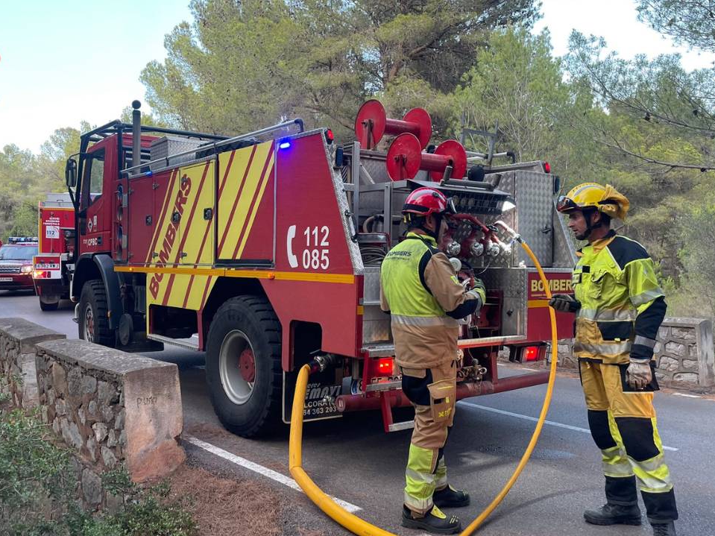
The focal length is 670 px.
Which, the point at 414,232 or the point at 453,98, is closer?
the point at 414,232

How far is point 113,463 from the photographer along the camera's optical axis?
4.24 metres

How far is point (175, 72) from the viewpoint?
24.6 meters

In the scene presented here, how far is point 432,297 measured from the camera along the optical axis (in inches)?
149

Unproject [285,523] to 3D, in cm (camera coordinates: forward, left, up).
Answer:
(365, 40, -140)

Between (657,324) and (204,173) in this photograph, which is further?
(204,173)

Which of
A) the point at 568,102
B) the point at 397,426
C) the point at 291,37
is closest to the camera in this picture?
the point at 397,426

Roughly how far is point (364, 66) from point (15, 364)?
15.1m

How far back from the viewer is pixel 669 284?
17.7 metres

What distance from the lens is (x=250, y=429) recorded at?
5.35 meters

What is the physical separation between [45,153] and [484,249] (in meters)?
76.1

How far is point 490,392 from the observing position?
16.7 feet

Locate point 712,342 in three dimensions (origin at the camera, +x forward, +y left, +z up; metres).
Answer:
(8.61, -4.41, -0.93)

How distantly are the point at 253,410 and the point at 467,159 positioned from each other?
2895 mm

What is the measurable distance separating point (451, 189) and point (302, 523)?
2.54 metres

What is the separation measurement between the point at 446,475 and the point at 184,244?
3.39 metres

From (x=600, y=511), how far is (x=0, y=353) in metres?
5.60

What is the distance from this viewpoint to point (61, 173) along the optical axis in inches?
2321

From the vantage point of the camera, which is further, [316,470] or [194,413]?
[194,413]

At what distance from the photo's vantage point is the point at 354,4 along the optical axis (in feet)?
63.4

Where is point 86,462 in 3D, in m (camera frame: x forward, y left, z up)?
(4.60, 1.89, -1.36)

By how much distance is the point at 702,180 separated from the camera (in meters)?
15.6

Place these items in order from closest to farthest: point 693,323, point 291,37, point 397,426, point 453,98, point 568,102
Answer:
point 397,426
point 693,323
point 568,102
point 453,98
point 291,37
